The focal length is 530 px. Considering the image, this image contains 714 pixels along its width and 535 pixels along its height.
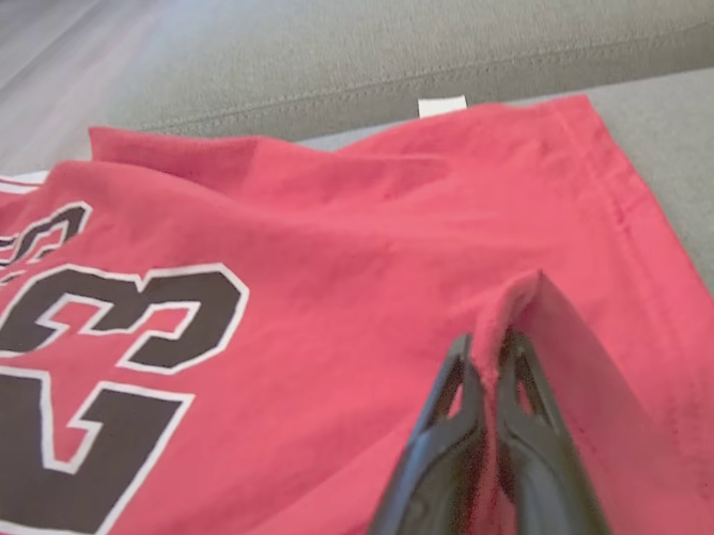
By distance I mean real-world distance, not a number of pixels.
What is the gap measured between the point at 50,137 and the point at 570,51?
1.369 m

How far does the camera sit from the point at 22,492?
144 mm

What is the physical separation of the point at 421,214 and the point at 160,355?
94 millimetres

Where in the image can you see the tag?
[443,105]

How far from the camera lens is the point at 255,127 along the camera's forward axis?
433mm

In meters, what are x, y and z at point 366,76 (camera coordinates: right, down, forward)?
(0.009, -0.143, 0.414)

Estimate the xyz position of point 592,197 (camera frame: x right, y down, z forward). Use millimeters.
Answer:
(83, -26, 176)

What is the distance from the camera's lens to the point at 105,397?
0.162m

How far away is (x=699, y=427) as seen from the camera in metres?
0.099

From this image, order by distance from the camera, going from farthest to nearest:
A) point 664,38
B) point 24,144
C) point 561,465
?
point 24,144
point 664,38
point 561,465

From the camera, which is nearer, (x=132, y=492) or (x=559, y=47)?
(x=132, y=492)

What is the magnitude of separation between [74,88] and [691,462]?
1.826 meters

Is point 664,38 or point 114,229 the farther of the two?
point 664,38

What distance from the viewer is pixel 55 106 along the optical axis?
62.22 inches

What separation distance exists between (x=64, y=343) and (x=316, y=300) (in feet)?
0.262

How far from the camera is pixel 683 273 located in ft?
0.440

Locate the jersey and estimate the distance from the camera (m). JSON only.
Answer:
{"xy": [279, 307], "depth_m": 0.174}

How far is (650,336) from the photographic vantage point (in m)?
0.118

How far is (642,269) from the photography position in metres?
0.142
